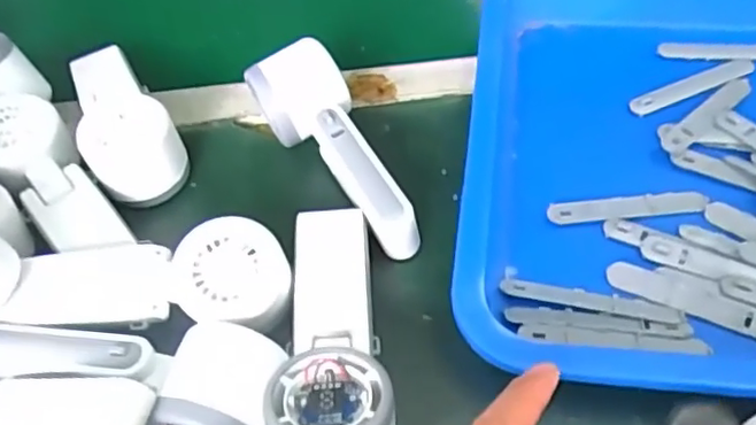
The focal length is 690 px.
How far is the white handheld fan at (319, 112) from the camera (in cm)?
42.5
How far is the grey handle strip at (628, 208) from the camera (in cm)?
41.1
